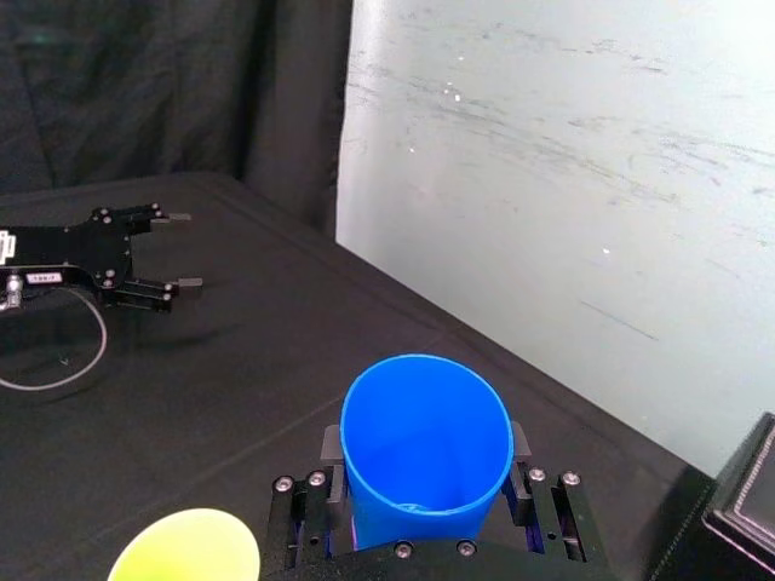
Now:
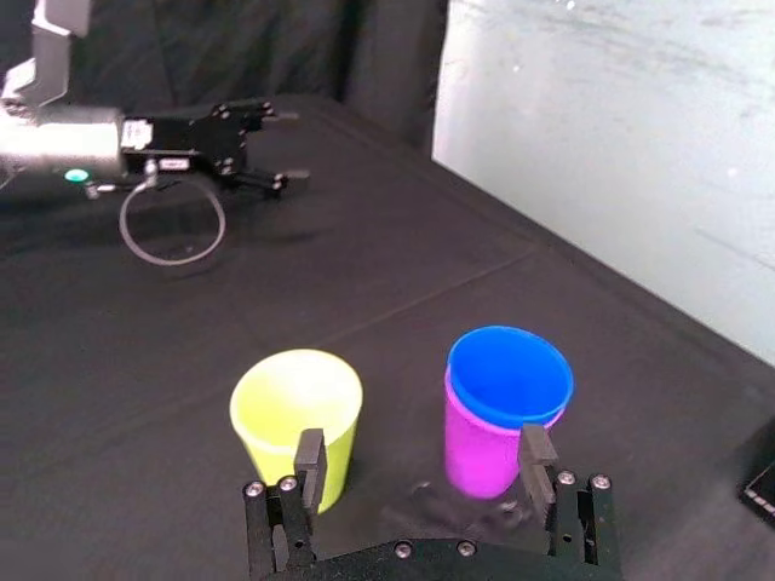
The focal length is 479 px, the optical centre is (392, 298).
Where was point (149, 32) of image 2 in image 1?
[21, 111]
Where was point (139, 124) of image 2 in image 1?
[1, 234]
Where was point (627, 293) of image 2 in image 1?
[527, 379]
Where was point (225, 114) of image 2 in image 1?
[107, 219]
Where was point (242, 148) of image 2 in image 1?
[127, 256]
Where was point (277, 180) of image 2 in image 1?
[167, 291]
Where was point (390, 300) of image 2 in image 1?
[295, 408]
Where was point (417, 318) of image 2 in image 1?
[323, 427]
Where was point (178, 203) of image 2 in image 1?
[53, 306]
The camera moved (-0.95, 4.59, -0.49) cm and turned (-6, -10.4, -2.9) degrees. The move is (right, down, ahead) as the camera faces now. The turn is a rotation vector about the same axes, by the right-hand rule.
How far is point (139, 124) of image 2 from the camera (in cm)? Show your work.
Same point in image 1: (1, 234)
Lens distortion: small
With the camera's turn undone = (1, 234) rotated by (6, 10.4, 2.9) degrees = (127, 177)
Parallax in y = 177 - 124 = 53 px
Pixels from centre = 177 - 298 = -121 px
Depth = (focal length × move down - pixels from centre × move ahead) / parallax = (479 × 4.59 - (-121) × (-0.49)) / 53 = (2198.61 - 59.29) / 53 = 2139.32 / 53 = 40.4 cm
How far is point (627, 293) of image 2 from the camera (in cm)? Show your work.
Same point in image 1: (527, 379)
Lens distortion: small
With the camera's turn undone = (527, 379) rotated by (6, 10.4, 2.9) degrees = (621, 341)
Parallax in y = 341 - 293 = 48 px
Pixels from centre = 341 - 298 = 43 px
Depth = (focal length × move down - pixels from centre × move ahead) / parallax = (479 × 4.59 - 43 × (-0.49)) / 48 = (2198.61 - (-21.07)) / 48 = 2219.68 / 48 = 46.2 cm
